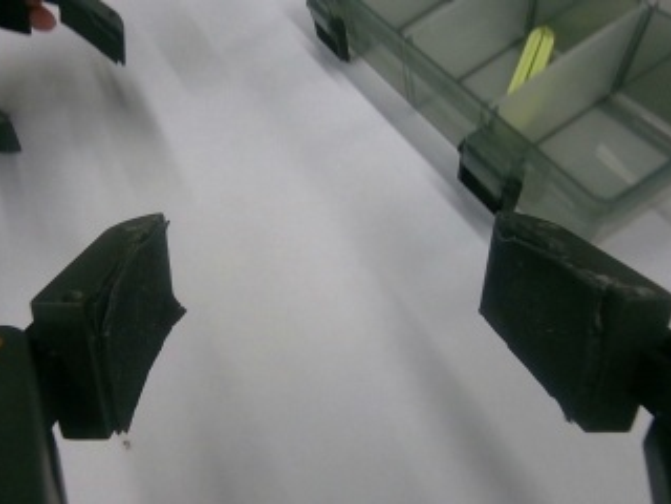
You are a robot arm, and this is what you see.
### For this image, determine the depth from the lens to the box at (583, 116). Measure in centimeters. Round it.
~19 cm

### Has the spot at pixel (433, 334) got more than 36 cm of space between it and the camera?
no

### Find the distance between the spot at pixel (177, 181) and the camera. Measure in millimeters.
~228 mm

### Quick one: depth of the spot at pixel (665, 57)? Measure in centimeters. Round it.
~17 cm

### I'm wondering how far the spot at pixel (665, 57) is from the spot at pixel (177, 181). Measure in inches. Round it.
~8 in

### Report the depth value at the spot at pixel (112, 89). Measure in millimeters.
~273 mm

